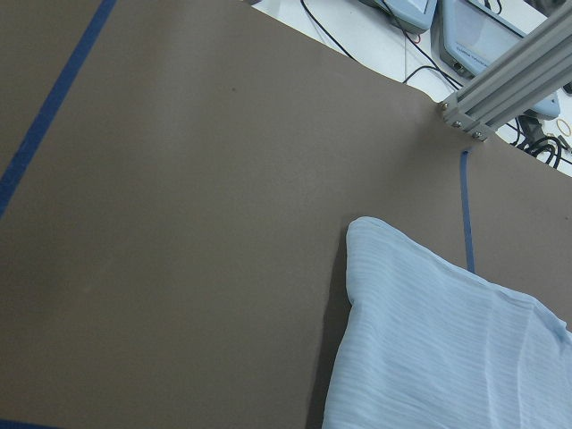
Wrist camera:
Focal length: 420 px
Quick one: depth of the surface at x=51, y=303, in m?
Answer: 0.244 m.
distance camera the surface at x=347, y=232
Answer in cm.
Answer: 36.4 cm.
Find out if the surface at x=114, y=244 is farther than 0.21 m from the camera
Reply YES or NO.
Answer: YES.
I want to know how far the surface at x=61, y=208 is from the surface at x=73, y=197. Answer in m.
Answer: 0.011 m.
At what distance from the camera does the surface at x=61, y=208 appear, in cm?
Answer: 26.7 cm.
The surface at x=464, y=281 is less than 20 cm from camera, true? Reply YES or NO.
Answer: NO.
